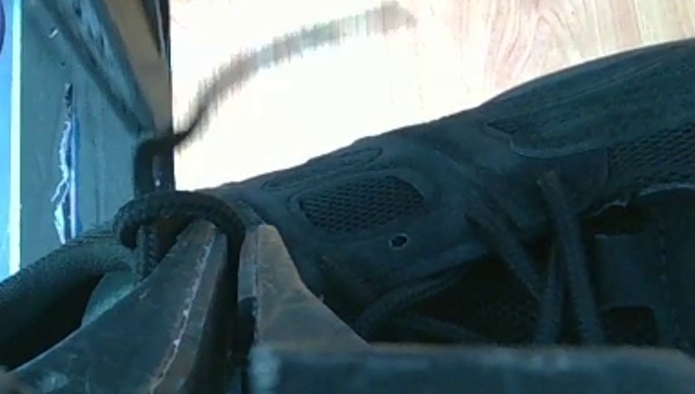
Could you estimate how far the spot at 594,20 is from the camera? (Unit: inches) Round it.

about 9 in

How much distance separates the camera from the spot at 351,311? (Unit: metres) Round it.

about 0.15 m

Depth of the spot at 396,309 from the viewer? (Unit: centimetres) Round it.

about 15 cm

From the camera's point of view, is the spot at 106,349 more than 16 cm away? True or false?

false

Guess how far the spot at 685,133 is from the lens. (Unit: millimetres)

about 147 mm

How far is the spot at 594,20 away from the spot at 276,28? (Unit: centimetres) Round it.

about 13 cm

